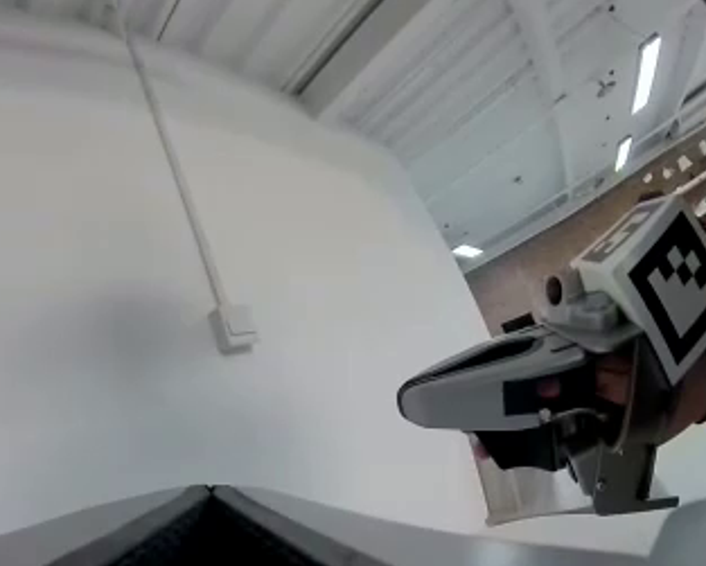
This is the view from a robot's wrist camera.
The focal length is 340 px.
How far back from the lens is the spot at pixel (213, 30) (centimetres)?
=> About 119.2 centimetres.
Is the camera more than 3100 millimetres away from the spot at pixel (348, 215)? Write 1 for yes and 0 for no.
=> 0
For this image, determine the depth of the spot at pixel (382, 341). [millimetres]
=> About 1121 millimetres.
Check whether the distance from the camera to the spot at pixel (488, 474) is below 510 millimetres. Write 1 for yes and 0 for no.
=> 0
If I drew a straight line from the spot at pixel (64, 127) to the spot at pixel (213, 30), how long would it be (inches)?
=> About 37.2 inches.
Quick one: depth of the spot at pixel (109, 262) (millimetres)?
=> About 510 millimetres.
